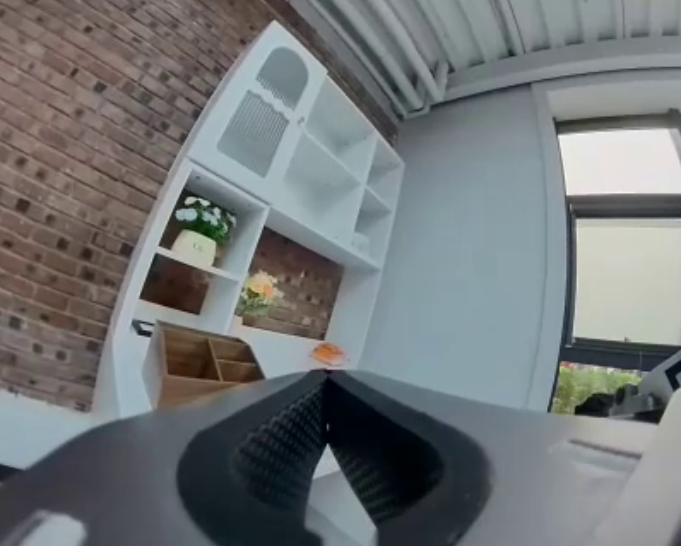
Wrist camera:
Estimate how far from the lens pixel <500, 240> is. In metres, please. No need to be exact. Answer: 1.27 metres.
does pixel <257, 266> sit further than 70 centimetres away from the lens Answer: Yes.
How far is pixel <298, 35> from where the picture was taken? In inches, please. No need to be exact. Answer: 44 inches.
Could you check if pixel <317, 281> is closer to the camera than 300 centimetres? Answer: Yes.
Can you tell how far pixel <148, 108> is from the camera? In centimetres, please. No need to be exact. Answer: 69 centimetres.
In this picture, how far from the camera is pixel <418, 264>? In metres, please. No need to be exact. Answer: 1.53 metres.
